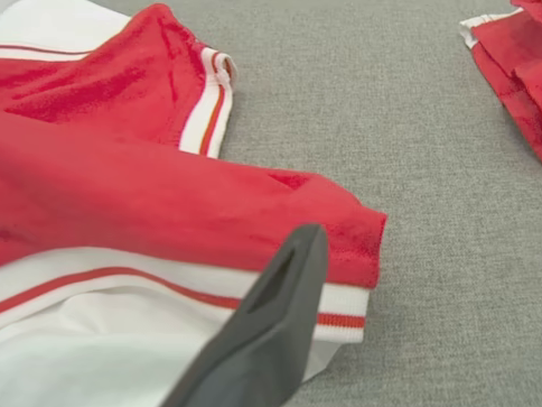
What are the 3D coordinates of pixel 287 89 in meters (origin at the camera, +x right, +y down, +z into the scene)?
(0.009, -0.060, 0.299)

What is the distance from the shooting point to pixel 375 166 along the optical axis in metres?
0.248

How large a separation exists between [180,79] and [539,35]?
0.186m

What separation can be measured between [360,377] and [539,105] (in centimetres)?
13.8

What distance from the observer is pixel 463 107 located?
0.270m

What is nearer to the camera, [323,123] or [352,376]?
[352,376]

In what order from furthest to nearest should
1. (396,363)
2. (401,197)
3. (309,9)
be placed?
(309,9) → (401,197) → (396,363)

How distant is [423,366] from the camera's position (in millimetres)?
181

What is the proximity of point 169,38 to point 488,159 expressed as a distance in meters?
0.166

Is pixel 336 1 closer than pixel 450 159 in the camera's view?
No

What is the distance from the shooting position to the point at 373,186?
239 mm

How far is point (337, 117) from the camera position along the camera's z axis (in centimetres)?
27.7

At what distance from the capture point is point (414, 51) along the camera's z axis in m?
0.313

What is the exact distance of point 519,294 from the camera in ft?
0.628

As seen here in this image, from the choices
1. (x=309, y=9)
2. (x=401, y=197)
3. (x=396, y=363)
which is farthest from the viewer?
(x=309, y=9)

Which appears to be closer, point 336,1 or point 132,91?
point 132,91

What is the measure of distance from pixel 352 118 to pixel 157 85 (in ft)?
0.301

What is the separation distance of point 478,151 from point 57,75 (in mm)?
195

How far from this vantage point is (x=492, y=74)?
285 millimetres

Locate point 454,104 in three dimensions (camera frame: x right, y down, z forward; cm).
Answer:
(9.3, -5.1, 27.3)

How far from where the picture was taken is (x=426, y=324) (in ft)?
0.627

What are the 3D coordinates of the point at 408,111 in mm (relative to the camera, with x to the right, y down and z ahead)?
(68, -46, 273)

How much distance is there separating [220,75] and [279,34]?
0.081 m
